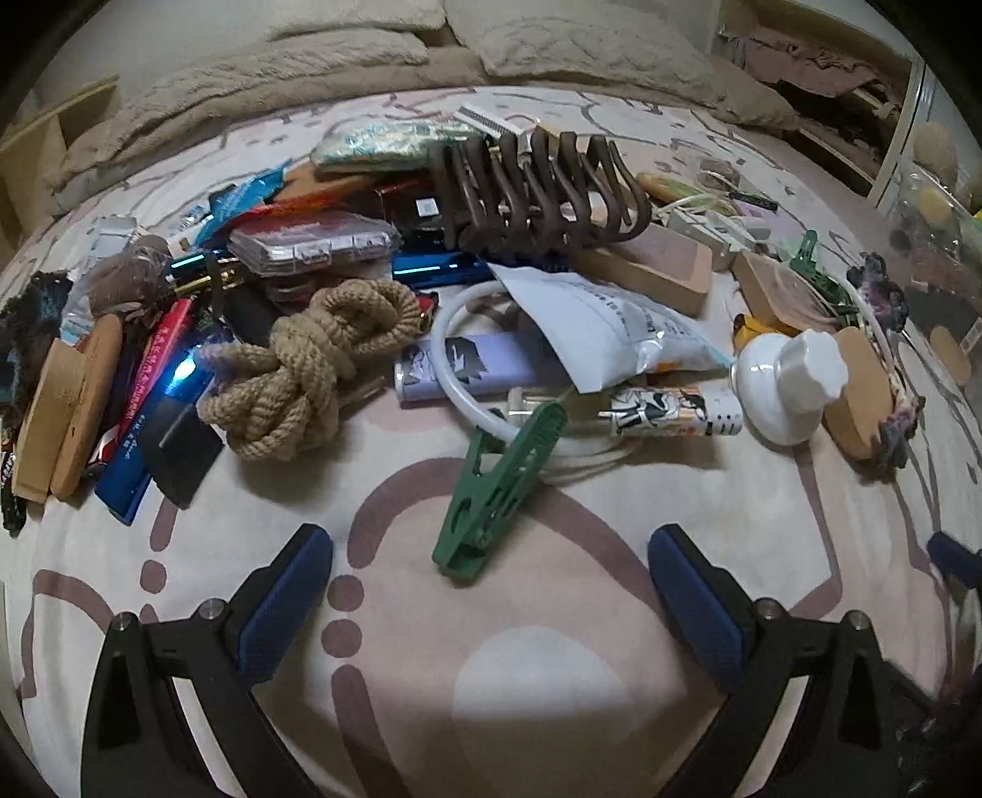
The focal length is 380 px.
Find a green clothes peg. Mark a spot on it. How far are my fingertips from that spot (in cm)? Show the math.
Where the fingertips would meet: at (485, 519), depth ≈ 13.1 cm
Green clothes peg: at (501, 479), depth ≈ 9.2 cm
Ahead = object depth - fingertip depth = 9.2 - 13.1 = -3.9 cm
Right of the fingertips ≈ 0.4 cm
Down from the fingertips ≈ -2.0 cm
Total distance = √(ahead² + right² + down²) = √((-3.9)² + 0.4² + (-2.0)²) = 4.4 cm
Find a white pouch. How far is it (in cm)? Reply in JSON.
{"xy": [605, 331], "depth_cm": 10.8}
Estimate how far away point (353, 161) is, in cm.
16.1
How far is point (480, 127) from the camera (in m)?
0.229
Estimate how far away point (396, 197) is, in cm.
18.0
